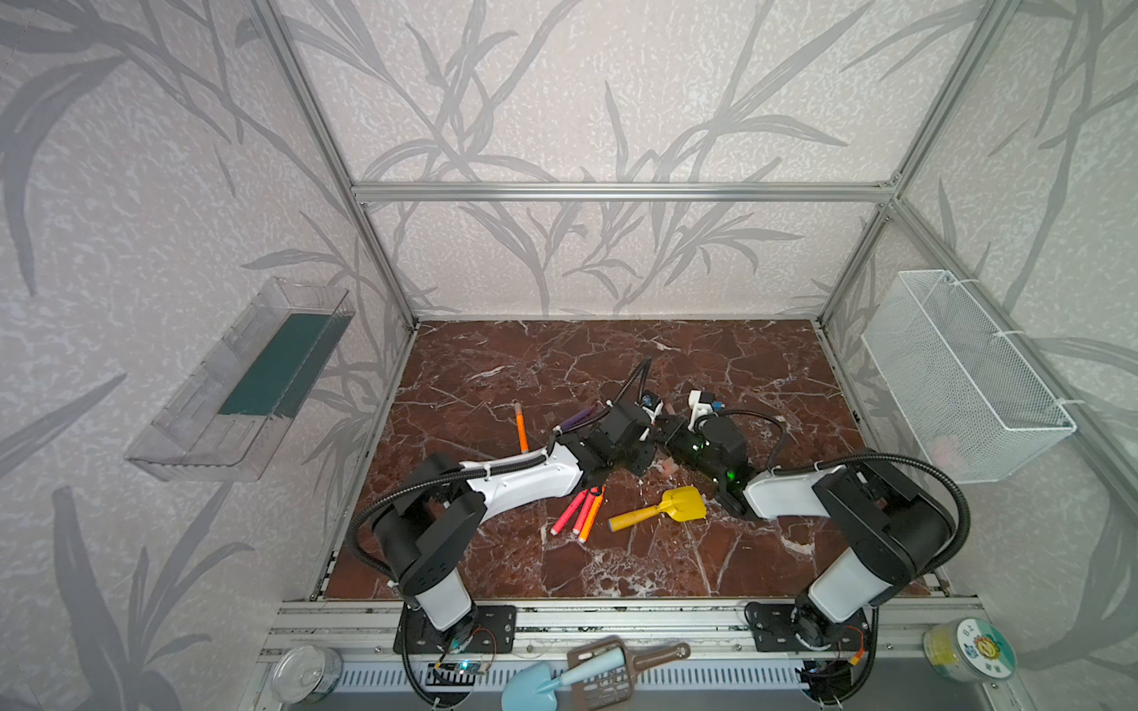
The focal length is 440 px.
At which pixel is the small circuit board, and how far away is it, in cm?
(470, 666), 71.7 cm
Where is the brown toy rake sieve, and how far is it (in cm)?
(582, 652), 72.9 cm
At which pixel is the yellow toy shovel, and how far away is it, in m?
(684, 503), 0.890 m
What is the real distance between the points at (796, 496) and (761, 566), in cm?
32.1
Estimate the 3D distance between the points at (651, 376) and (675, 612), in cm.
52.5
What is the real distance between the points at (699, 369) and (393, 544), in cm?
83.6
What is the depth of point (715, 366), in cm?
113.7
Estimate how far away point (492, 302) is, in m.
1.24
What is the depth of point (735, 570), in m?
0.82
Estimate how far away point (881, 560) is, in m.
0.47
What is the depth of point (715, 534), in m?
0.86
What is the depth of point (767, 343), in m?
1.19
